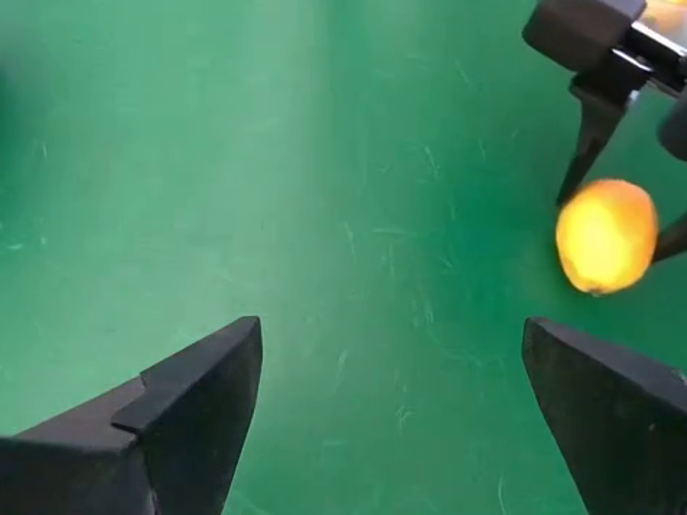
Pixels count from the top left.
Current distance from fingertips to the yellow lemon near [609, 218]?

From the fingertips, the distance to the yellow lemon near [609, 218] comes to 18.8 centimeters.

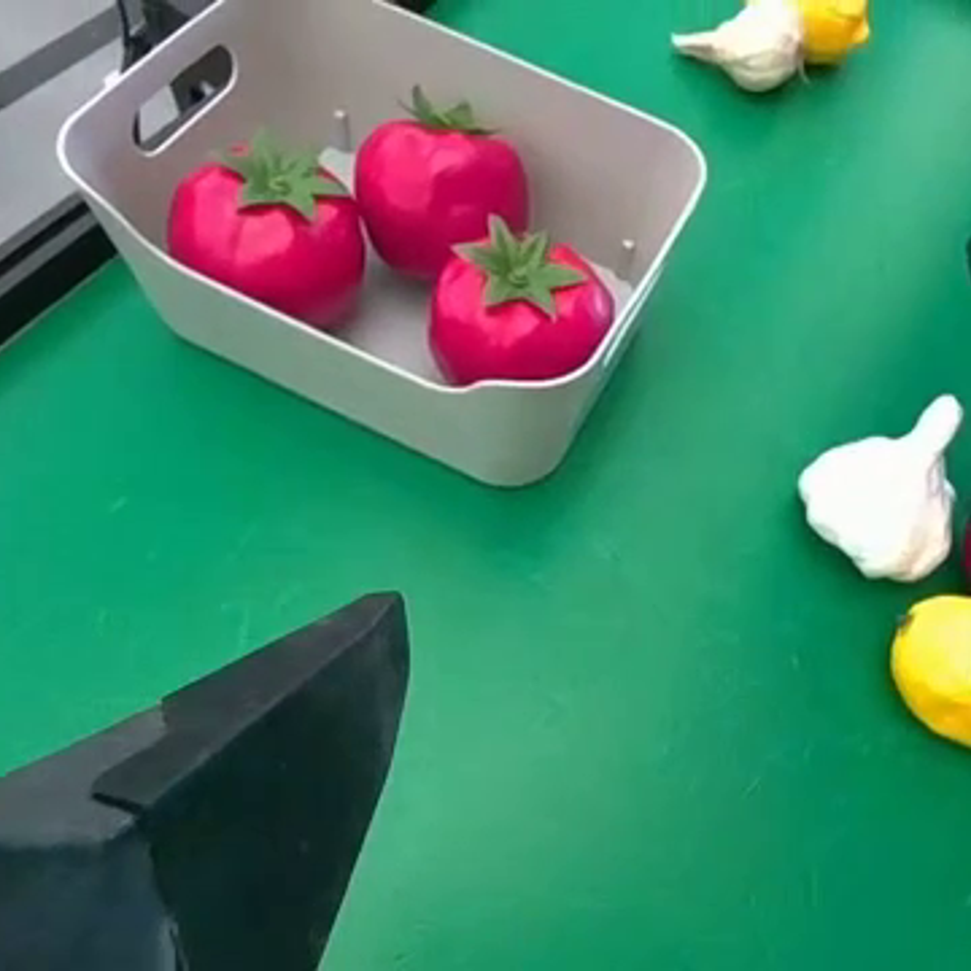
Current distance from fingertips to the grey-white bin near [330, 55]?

From the fingertips, the distance to the grey-white bin comes to 35.0 centimeters.

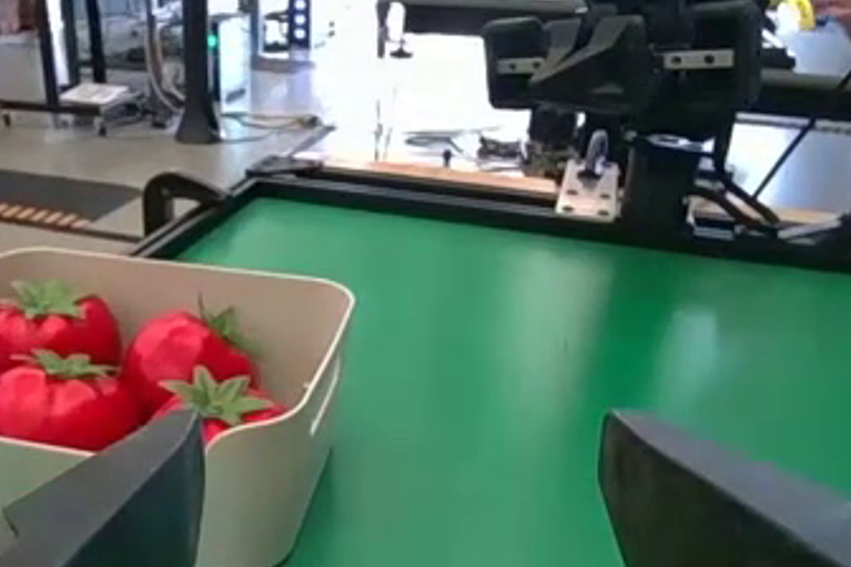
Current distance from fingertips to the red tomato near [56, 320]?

From the fingertips, the distance to the red tomato near [56, 320] comes to 32.5 centimeters.

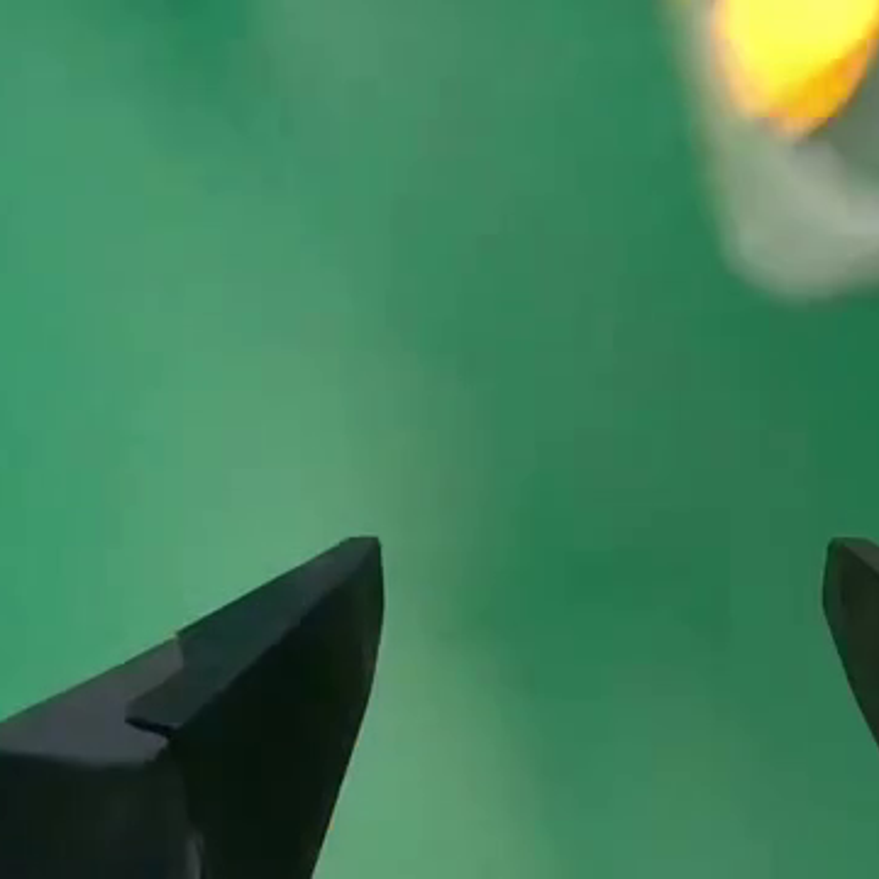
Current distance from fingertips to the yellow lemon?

From the fingertips, the distance to the yellow lemon comes to 15.3 centimeters.

